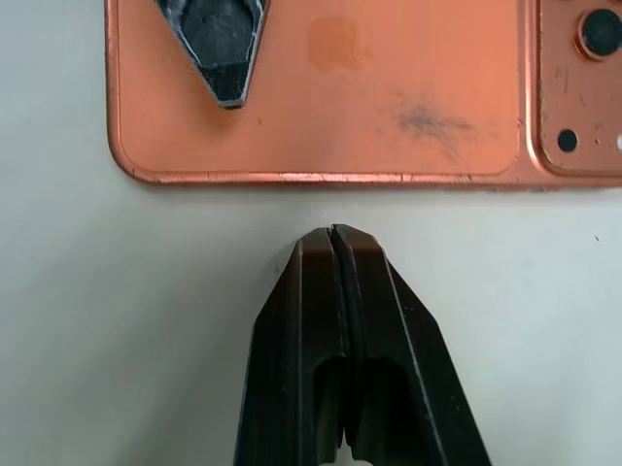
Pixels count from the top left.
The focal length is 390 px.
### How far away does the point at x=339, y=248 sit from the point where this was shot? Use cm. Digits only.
7.8

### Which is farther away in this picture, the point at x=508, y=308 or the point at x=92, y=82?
point at x=508, y=308

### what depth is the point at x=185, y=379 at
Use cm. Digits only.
9.2

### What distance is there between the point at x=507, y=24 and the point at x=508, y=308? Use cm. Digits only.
7.9

